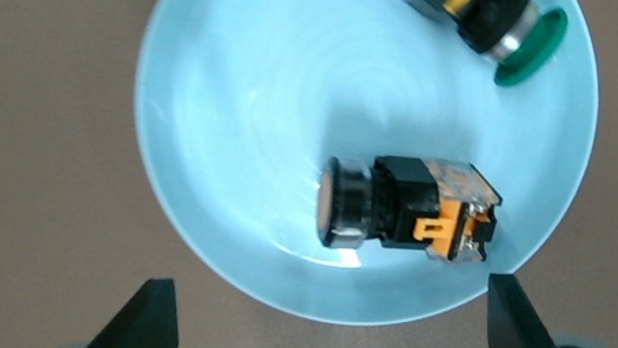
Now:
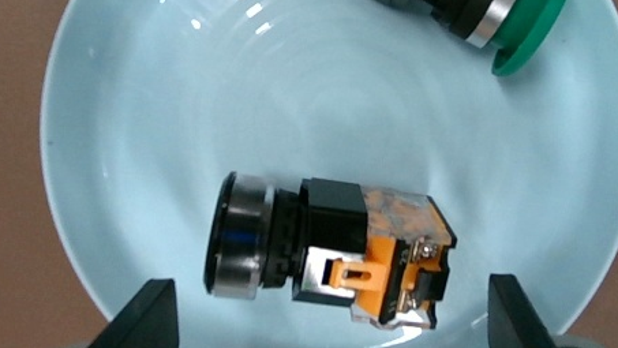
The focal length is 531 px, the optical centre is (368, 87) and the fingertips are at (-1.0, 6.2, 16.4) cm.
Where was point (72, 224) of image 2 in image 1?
[154, 147]
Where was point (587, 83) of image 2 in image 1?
[559, 99]
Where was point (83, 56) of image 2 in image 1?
[174, 19]
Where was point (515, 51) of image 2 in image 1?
[516, 71]
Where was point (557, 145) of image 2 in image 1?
[529, 139]
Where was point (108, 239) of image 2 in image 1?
[176, 162]
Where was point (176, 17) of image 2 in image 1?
out of view
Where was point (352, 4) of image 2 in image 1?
[392, 7]
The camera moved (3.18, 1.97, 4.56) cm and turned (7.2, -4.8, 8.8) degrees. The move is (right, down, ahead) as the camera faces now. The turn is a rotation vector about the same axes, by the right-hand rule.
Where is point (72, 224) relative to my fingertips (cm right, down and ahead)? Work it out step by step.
Same point in image 1: (154, 147)
Lens distortion: small
Without the rotation = (154, 147) rotated by (-7.2, 4.8, -8.8) degrees = (216, 242)
Disparity in x = 216 - 72 = 144 px
Pixels from centre = 216 - 368 = -152 px
Depth = (focal length * move right - pixels from centre * move ahead) / disparity = (531 * 3.18 - (-152) * 4.56) / 144 = (1688.58 - (-693.12)) / 144 = 2381.7 / 144 = 16.5 cm
Right of the camera = (x - centre x) * depth / focal length = (72 - 368) * 16.5 / 531 = -9.2 cm
Down from the camera = (y - centre y) * depth / focal length = (224 - 87) * 16.5 / 531 = 4.3 cm
From the fingertips = (right, down, depth) - fingertips = (-9.2, 4.3, 16.5) - (-1.0, 6.2, 16.4) = (-8.2, -1.9, 0.1) cm
Is that point where the fingertips would close? no
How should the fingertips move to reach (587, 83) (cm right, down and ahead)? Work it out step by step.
Same point in image 1: (559, 99)
Lens distortion: small
Without the rotation = (559, 99) rotated by (-7.2, 4.8, -8.8) degrees = (617, 133)
Disparity in y = 133 - 83 = 50 px
Pixels from centre = 133 - 87 = 46 px
Depth = (focal length * move down - pixels from centre * move ahead) / disparity = (531 * 1.97 - 46 * 4.56) / 50 = (1046.07 - 209.76) / 50 = 836.31 / 50 = 16.7 cm
Right of the camera = (x - centre x) * depth / focal length = (587 - 368) * 16.7 / 531 = 6.9 cm
Down from the camera = (y - centre y) * depth / focal length = (83 - 87) * 16.7 / 531 = -0.1 cm
From the fingertips = (right, down, depth) - fingertips = (6.9, -0.1, 16.7) - (-1.0, 6.2, 16.4) = (7.9, -6.3, 0.3) cm
Is that point where the fingertips would close? no
